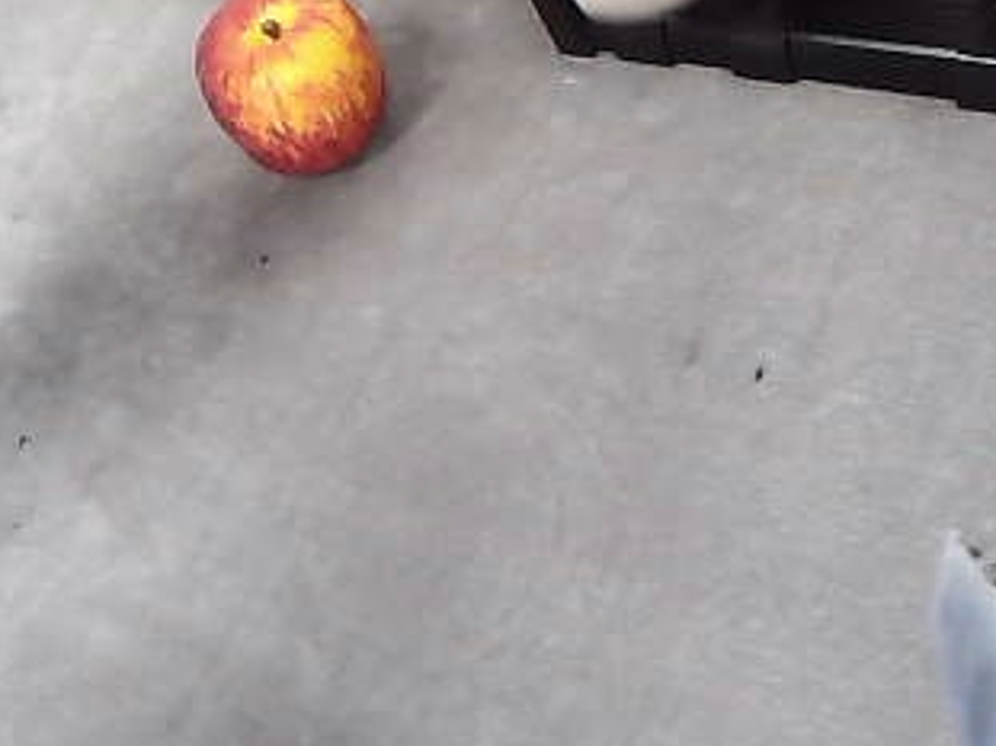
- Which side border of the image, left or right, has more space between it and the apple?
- right
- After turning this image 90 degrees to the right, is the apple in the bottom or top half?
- top
